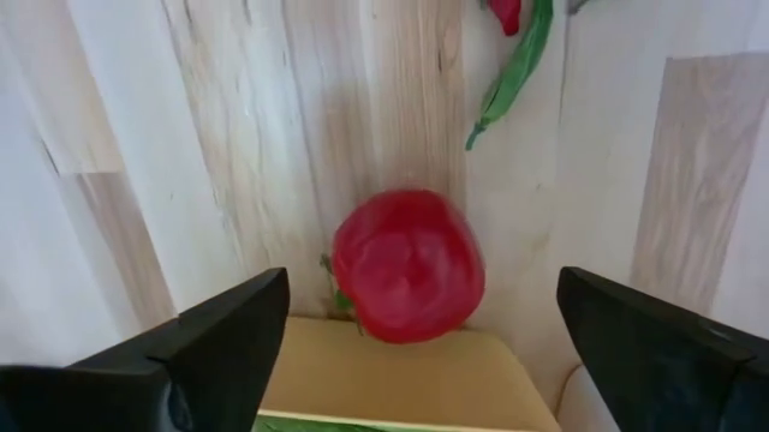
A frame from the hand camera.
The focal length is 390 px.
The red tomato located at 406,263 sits 15.3cm from the camera.
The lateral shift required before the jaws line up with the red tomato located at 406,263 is 0.3cm left.
